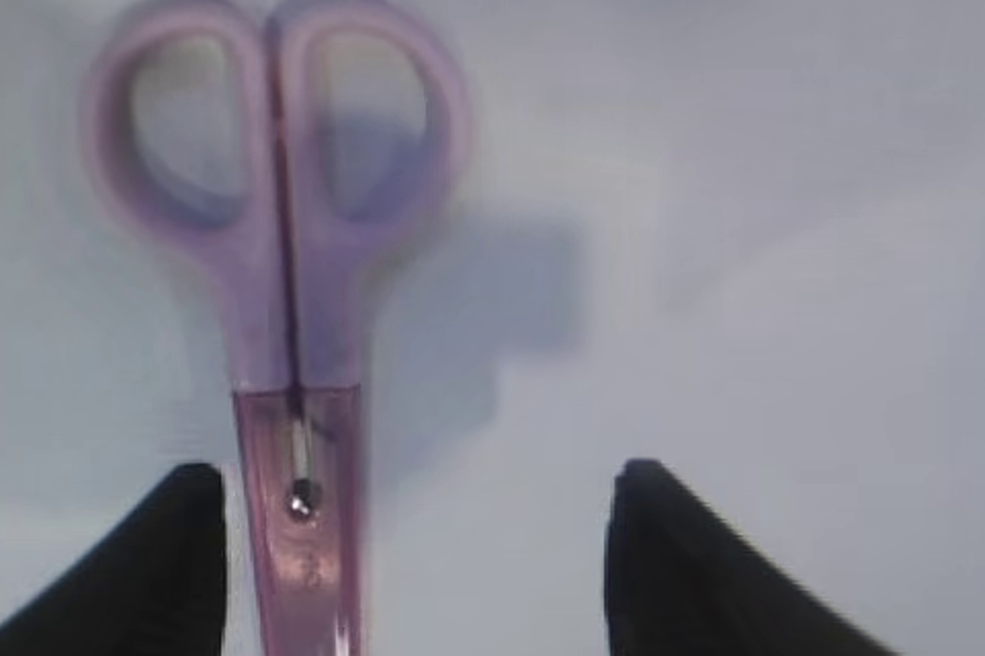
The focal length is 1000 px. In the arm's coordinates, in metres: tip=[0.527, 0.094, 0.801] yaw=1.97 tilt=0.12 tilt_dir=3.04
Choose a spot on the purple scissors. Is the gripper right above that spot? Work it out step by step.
Purple scissors: pixel (287, 263)
Spot straight below the gripper: (403, 414)
Offset right in the image ~ -0.017 m
Offset up in the image ~ 0.024 m
Image right, in the arm's axes = (cos(yaw), sin(yaw)) = (cos(1.97), sin(1.97)) = (-0.389, 0.921)
Image up, in the arm's axes = (-sin(yaw), cos(yaw)) = (-0.921, -0.389)
Move = offset right * image right + offset up * image up = -0.017 * (-0.389, 0.921) + 0.024 * (-0.921, -0.389) = (-0.015, -0.025) m
Goal = tip + move = (0.527, 0.094) + (-0.015, -0.025) = (0.512, 0.069) m
Distance to move = sqrt((-0.015)**2 + (-0.025)**2) = 0.029 m
Lined up (within 0.02 m)? 0.029 >= 0.02, so no
